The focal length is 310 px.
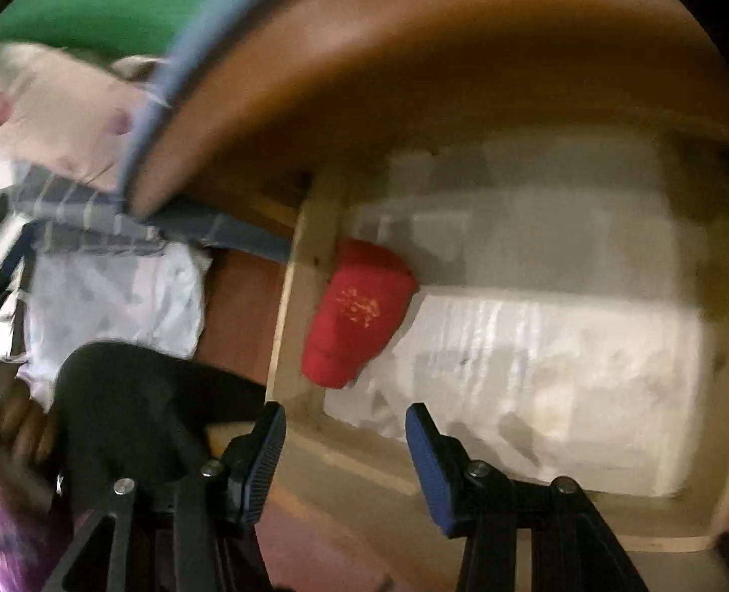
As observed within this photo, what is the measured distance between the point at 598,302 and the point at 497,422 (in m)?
0.126

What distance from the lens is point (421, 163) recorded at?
31.4cm

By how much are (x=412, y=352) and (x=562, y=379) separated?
13.8 cm

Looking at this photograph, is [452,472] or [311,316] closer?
[452,472]

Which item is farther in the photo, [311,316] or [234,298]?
[234,298]

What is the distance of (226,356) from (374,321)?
0.848 m

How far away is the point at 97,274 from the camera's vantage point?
0.794 metres

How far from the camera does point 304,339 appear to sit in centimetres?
31.6

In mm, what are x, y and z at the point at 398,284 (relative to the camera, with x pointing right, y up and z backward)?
(31, 11, -279)

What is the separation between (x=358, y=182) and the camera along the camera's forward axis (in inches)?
14.11

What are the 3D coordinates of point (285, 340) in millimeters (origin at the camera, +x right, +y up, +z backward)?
(-78, -44, -298)

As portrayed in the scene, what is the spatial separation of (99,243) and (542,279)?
1177 mm

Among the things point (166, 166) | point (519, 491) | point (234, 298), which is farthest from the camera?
point (234, 298)

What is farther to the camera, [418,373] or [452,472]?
[418,373]

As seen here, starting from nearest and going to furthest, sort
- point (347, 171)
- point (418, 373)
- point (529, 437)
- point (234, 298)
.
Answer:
point (529, 437) → point (418, 373) → point (347, 171) → point (234, 298)

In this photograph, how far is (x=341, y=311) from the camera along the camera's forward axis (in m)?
0.276

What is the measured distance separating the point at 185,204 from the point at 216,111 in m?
0.185

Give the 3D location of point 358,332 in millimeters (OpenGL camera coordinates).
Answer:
(-6, -33, -280)

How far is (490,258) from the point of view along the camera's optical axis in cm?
25.3

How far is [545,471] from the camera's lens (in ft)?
0.602

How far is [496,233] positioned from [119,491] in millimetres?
296

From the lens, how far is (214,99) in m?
0.100

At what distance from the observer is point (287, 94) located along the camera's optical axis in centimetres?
9.2
